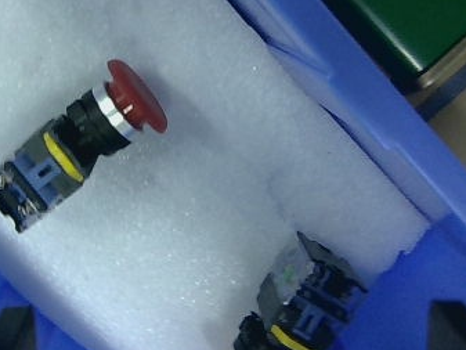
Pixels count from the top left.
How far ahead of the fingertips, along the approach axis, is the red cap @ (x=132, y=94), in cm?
roughly 10.9 cm
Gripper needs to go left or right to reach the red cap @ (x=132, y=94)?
left
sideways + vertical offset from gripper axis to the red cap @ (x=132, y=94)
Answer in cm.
3.1 cm left, 4.4 cm up
